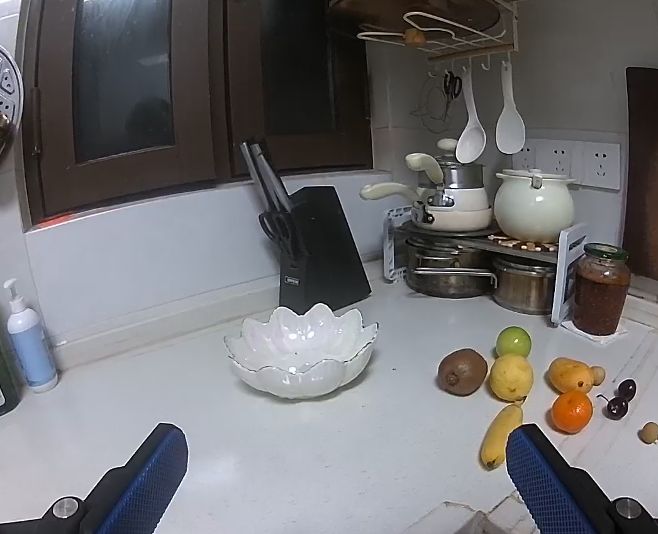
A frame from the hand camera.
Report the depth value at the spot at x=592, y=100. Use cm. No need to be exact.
57 centimetres.

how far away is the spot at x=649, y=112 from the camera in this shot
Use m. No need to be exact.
0.47 metres.

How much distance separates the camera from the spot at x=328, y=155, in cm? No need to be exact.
86 centimetres.

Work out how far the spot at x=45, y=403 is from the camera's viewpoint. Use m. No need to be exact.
0.44 metres.

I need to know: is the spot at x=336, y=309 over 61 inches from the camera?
No.

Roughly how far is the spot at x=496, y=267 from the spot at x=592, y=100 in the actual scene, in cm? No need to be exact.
40 centimetres.

